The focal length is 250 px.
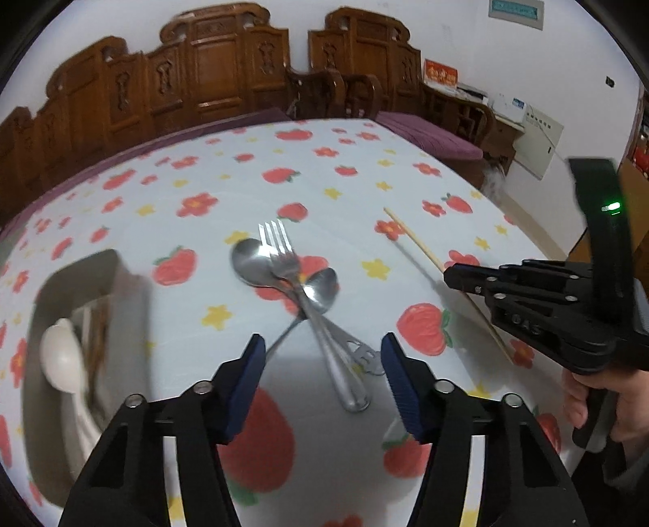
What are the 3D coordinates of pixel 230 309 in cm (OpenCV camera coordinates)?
(-7.7, 2.8, 19.4)

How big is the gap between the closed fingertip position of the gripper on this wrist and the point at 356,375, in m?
0.05

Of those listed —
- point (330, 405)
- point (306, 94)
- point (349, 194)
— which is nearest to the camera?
point (330, 405)

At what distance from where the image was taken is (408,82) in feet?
3.53

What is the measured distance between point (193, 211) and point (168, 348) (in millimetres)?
182

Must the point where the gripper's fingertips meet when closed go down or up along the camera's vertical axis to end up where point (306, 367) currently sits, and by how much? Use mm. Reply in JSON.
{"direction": "down", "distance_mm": 30}

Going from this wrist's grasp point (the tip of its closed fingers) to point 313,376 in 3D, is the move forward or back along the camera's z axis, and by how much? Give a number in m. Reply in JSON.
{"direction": "forward", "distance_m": 0.034}

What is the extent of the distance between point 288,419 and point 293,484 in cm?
4.6

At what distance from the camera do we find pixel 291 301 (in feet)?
0.67

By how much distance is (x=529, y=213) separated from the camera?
3.889 ft

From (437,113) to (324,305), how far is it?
1.45 m

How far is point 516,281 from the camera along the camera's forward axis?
0.15 meters

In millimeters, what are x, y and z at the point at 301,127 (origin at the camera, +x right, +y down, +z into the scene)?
(-51, -343, 502)

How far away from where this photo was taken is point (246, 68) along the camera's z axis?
80.7 centimetres

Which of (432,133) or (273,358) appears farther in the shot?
(432,133)

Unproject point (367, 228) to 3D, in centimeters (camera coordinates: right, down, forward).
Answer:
(4.8, -5.2, 27.1)

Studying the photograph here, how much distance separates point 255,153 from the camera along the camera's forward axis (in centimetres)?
39.1

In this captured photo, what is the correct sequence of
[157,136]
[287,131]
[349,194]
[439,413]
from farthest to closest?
[157,136], [287,131], [349,194], [439,413]

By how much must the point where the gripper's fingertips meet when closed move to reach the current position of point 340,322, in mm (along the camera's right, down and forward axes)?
(13, 2, 63)

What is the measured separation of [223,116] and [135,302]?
110.0cm

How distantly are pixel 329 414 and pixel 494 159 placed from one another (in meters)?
1.74

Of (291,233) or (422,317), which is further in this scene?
(291,233)

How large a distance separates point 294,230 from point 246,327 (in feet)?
0.39

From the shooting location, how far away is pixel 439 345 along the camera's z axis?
184mm

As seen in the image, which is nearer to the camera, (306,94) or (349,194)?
(349,194)

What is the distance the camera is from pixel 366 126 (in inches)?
21.37

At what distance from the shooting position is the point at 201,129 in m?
0.82
